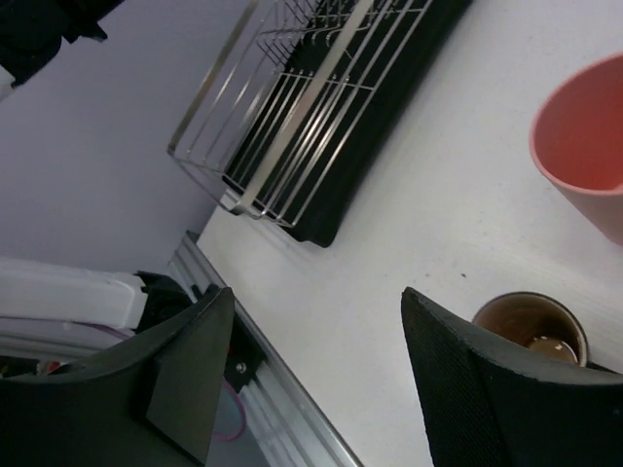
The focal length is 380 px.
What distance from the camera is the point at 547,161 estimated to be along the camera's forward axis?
9.03 inches

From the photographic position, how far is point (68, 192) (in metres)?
0.650

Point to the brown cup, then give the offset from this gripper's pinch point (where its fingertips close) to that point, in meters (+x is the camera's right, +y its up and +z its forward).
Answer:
[531,325], offset (0.156, -0.045, 0.128)

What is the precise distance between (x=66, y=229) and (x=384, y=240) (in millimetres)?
571

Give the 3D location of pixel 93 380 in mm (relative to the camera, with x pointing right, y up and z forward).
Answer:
(-34, -21, 57)

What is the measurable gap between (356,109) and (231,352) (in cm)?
36.3

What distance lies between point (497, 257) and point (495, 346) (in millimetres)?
286

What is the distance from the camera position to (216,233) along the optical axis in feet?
2.368

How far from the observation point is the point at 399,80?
0.452 metres

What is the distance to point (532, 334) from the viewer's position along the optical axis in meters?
0.288

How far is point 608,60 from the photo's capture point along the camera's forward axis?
21.2 centimetres

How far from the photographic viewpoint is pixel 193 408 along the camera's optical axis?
100 millimetres

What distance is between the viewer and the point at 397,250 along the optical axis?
42.4 centimetres

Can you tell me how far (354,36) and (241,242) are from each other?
36.0 centimetres

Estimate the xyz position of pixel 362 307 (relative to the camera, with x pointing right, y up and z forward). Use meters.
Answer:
(0.049, -0.077, 0.430)

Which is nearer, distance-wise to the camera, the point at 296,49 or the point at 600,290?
the point at 600,290

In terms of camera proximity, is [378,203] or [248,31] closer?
[378,203]

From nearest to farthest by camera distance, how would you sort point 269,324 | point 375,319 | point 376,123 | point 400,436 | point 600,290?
point 600,290
point 400,436
point 375,319
point 376,123
point 269,324
